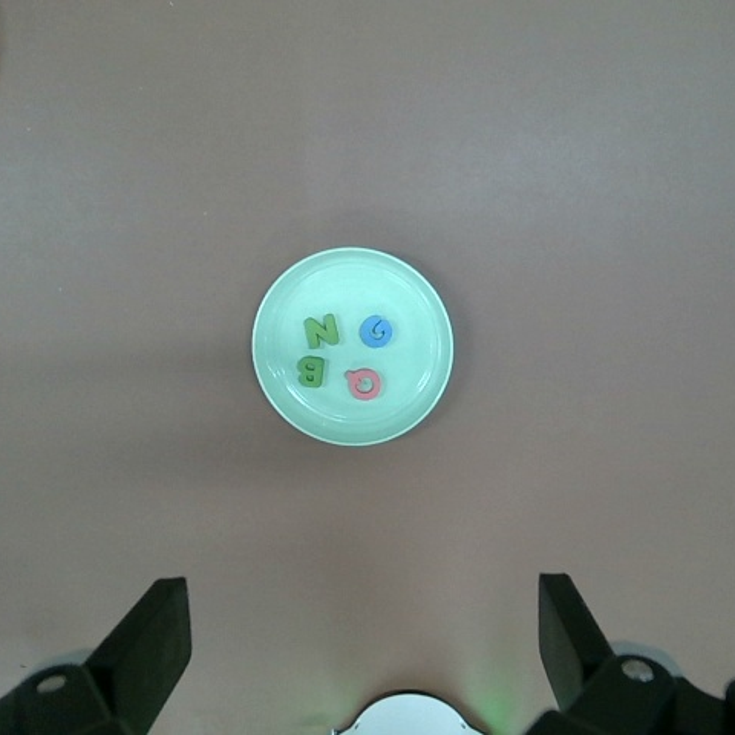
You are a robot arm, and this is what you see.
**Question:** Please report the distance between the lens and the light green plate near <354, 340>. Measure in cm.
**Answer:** approx. 60.3 cm

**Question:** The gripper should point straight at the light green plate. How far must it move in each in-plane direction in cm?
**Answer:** left: 3.4 cm / up: 3.8 cm

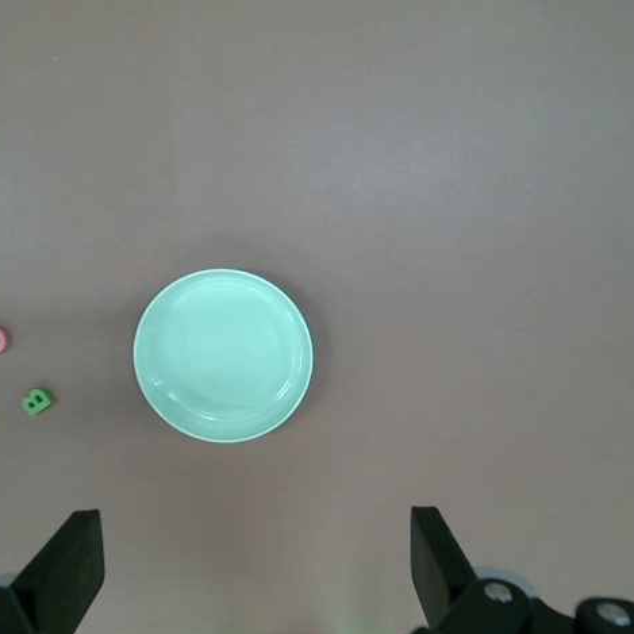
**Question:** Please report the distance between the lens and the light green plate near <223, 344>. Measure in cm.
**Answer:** approx. 59.8 cm

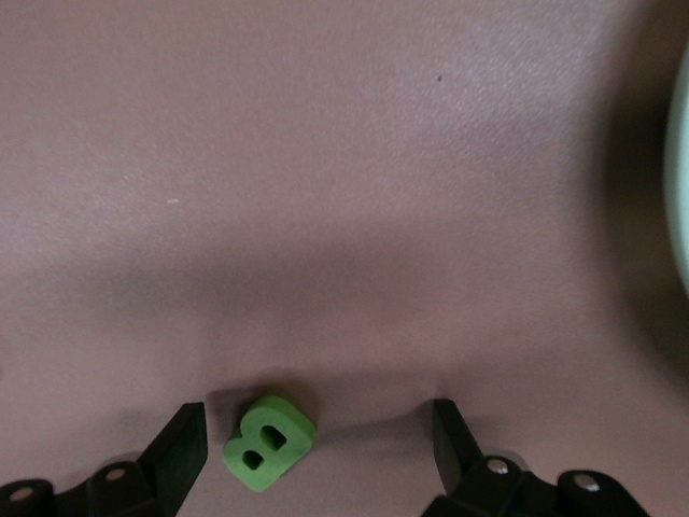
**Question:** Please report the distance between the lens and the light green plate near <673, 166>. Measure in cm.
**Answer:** approx. 10.0 cm

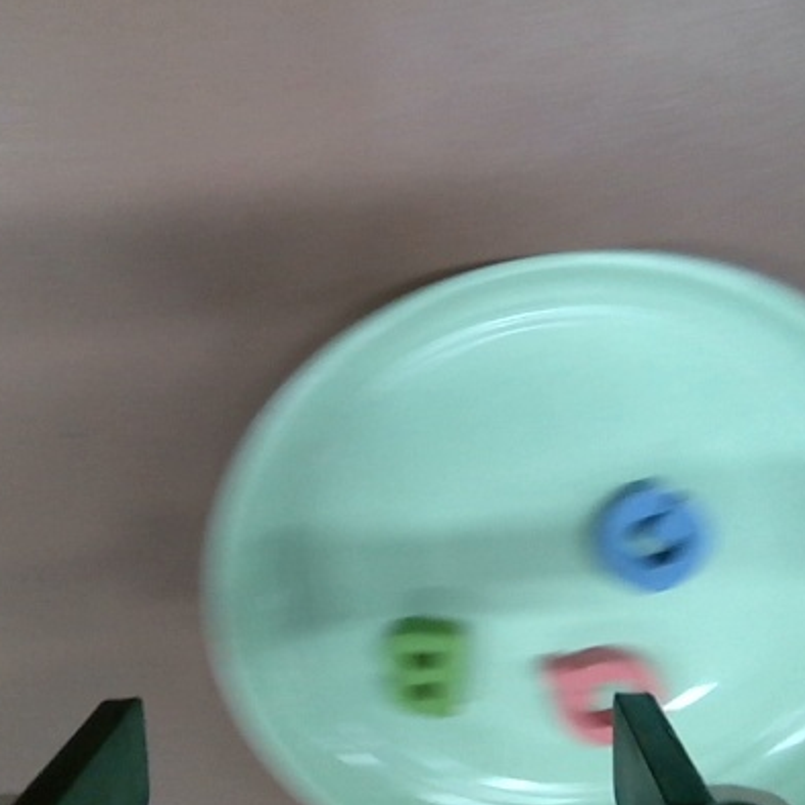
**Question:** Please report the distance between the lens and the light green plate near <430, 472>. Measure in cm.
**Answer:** approx. 22.3 cm

